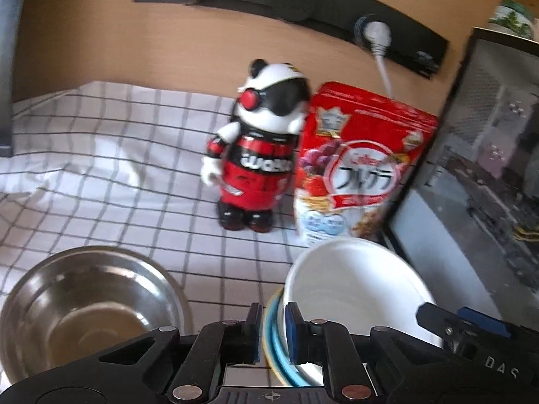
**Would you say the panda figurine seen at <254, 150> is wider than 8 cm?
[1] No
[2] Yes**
2

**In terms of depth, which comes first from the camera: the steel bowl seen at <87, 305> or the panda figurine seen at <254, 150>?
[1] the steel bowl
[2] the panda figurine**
1

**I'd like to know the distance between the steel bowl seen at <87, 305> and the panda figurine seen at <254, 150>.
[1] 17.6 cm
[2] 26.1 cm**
2

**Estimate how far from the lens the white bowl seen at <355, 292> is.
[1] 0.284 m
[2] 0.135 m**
1

